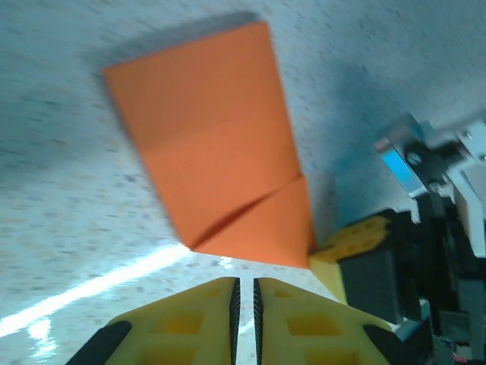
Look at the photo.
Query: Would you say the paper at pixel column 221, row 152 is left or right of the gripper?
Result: left
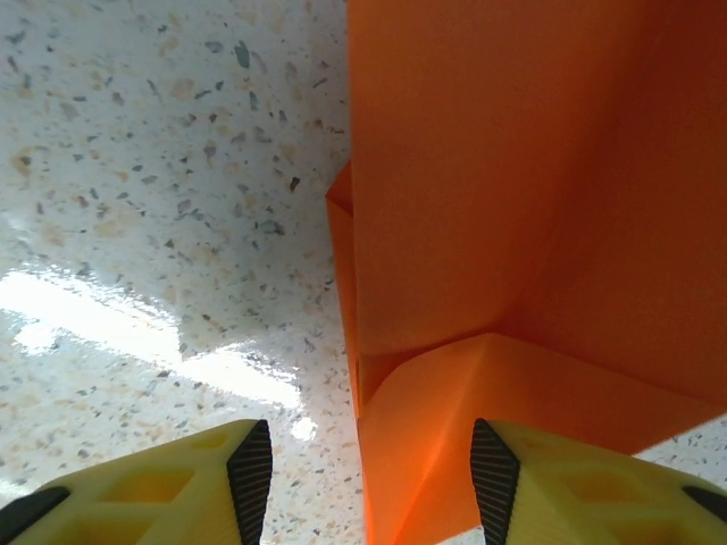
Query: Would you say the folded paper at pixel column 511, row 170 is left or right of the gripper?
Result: right
